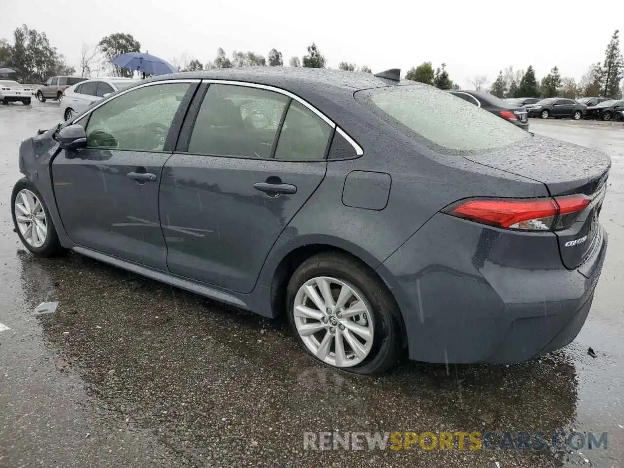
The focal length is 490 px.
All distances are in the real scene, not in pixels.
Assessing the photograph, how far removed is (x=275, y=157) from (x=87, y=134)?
6.27 ft

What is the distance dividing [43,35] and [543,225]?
301 ft

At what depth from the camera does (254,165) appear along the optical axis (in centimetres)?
288

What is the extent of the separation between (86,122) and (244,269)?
201cm

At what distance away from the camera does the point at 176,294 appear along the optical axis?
3852mm

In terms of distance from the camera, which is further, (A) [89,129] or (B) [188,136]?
(A) [89,129]

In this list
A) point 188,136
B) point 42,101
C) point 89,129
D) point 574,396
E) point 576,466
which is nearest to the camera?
point 576,466

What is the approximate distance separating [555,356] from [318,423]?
1.61 metres

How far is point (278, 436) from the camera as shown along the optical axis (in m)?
2.34

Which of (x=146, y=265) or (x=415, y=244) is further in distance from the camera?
(x=146, y=265)

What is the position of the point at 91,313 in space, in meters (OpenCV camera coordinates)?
(-1.57, 0.57, 3.52)

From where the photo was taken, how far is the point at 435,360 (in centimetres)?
247

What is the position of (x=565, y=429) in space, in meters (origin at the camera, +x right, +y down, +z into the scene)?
(1.23, 0.95, 2.41)

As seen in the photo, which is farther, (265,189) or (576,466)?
(265,189)

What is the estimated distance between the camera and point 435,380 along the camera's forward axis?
2.80m

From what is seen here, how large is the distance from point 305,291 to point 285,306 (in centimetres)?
43

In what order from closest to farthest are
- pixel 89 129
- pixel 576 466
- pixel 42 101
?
pixel 576 466, pixel 89 129, pixel 42 101

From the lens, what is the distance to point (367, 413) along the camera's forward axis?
2498 millimetres

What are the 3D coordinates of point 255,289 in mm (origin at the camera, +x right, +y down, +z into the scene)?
(-343, 337, 3014)

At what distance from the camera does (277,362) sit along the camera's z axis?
9.63 feet

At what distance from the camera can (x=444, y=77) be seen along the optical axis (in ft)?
172

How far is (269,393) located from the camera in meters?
2.65

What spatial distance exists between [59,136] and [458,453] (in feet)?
11.6
